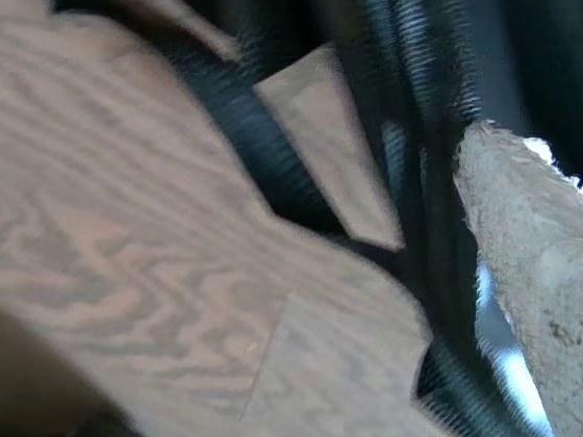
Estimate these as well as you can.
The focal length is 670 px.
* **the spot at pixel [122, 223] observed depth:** 37.0 centimeters.
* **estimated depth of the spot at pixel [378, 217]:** 32.7 centimeters.
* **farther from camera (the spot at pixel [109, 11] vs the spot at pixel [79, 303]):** The spot at pixel [79, 303].
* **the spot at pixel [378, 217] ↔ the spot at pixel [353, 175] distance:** 2.5 centimeters.
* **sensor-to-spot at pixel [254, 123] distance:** 29.5 centimeters.
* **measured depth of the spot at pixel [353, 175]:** 31.7 centimeters.
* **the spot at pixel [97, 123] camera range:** 33.4 centimeters.
